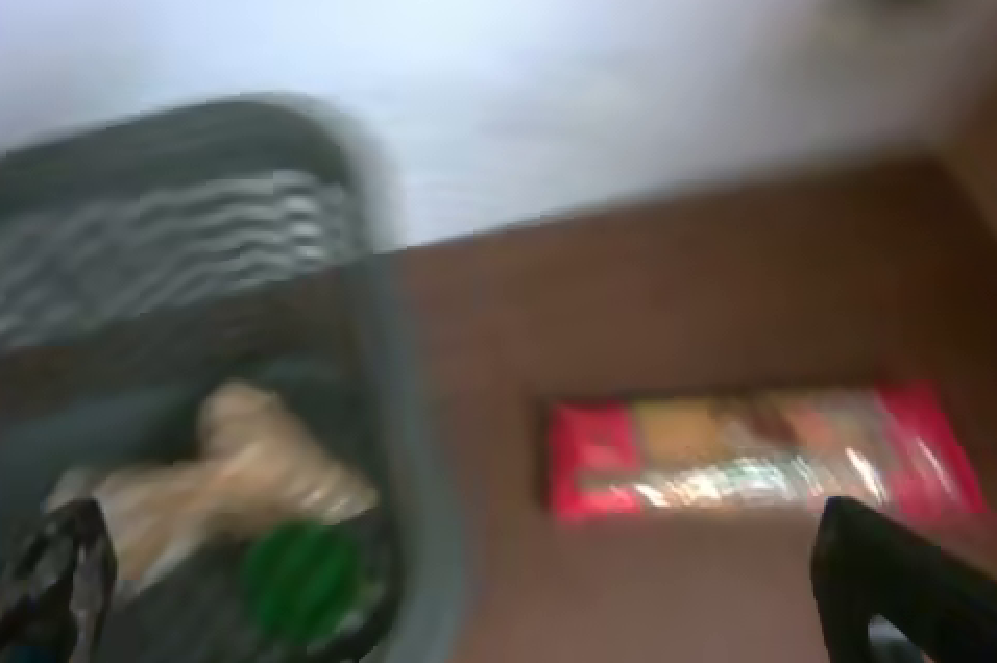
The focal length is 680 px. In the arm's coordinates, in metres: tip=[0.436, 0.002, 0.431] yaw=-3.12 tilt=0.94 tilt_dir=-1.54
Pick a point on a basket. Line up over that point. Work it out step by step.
Basket: pixel (49, 290)
Going straight down, the gripper lands at: (478, 641)
Error right in the picture ≈ -0.266 m
Error up in the picture ≈ 0.186 m
Picture right, in the arm's axes = (cos(yaw), sin(yaw)) = (cos(-3.12), sin(-3.12)) = (-1.000, -0.022)
Picture up, in the arm's axes = (-sin(yaw), cos(yaw)) = (0.022, -1.000)
Move = error right * picture right + error up * picture up = -0.266 * (-1.000, -0.022) + 0.186 * (0.022, -1.000) = (0.270, -0.180) m
New position = tip + move = (0.436, 0.002) + (0.270, -0.180) = (0.706, -0.178) m
Length of the move = sqrt(0.270^2 + (-0.180)^2) = 0.324 m
Lined up before the move (within 0.02 m)? 0.324 >= 0.02, so no
